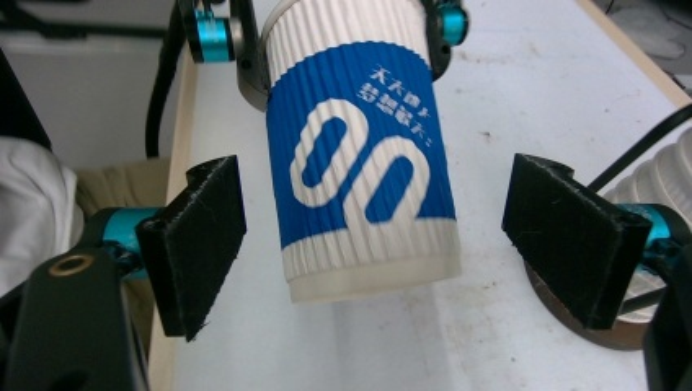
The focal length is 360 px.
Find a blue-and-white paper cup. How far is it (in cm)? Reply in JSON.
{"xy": [364, 193], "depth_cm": 10.0}
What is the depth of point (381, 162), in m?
0.102
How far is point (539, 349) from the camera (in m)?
0.222
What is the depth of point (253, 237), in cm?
24.2
